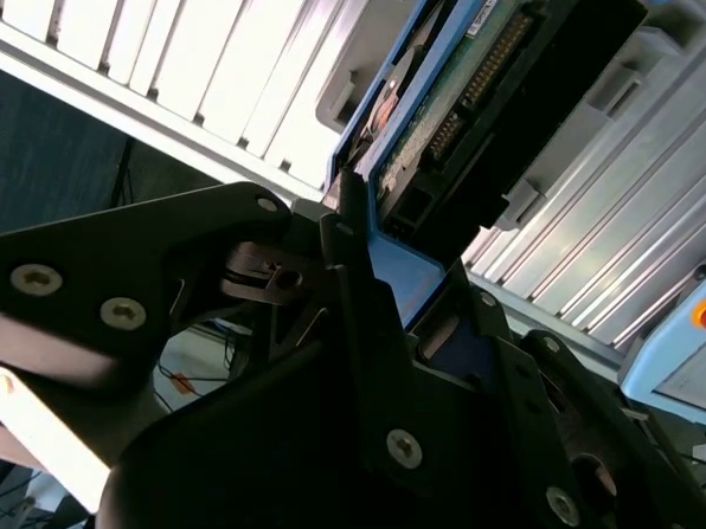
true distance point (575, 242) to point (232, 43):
34.7cm
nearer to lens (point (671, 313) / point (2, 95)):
point (671, 313)
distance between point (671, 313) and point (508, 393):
45.0cm
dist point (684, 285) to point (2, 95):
147.7cm
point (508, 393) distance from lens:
8.7cm
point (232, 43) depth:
35.4cm
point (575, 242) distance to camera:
44.0cm
